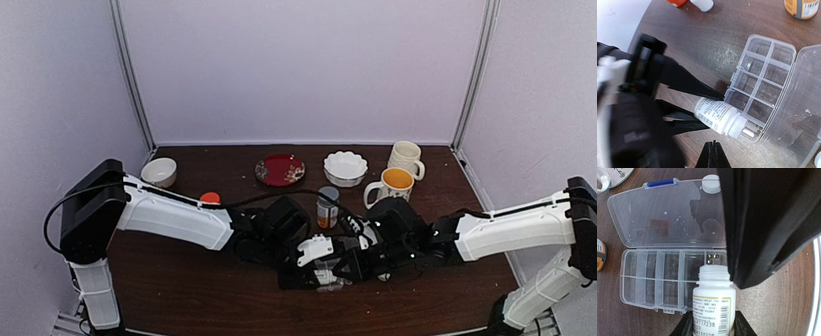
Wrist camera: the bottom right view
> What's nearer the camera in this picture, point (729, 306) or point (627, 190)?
point (729, 306)
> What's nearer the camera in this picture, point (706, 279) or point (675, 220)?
point (706, 279)
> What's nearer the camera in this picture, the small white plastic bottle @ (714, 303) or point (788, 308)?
small white plastic bottle @ (714, 303)
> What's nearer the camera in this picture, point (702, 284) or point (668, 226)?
point (702, 284)
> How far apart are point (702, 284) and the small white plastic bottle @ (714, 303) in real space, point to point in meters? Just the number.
0.017
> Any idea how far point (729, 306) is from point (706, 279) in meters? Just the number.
0.025
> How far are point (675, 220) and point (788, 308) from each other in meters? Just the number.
0.170
